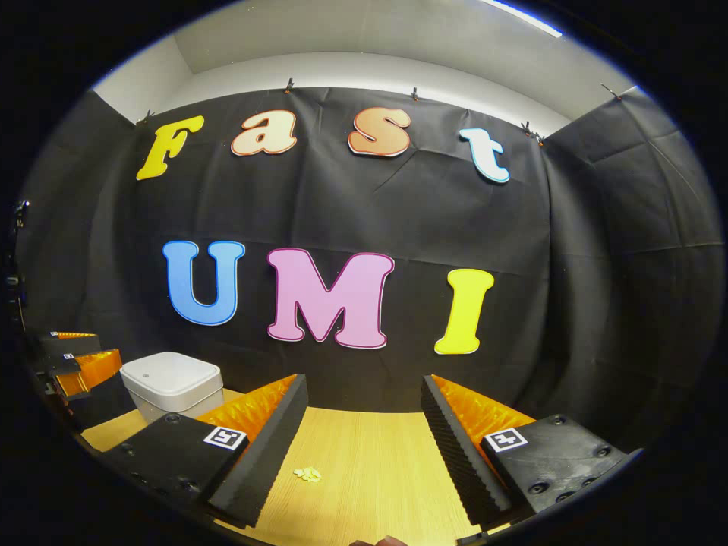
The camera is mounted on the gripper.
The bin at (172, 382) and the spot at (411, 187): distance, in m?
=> 0.860 metres.
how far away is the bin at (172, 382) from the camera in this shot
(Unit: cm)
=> 33.4 centimetres.
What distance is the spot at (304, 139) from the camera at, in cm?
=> 67.1 centimetres.
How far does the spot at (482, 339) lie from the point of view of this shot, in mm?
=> 715 millimetres.
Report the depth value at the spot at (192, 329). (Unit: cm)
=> 67.1 centimetres.
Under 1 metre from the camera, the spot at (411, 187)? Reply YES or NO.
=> YES.
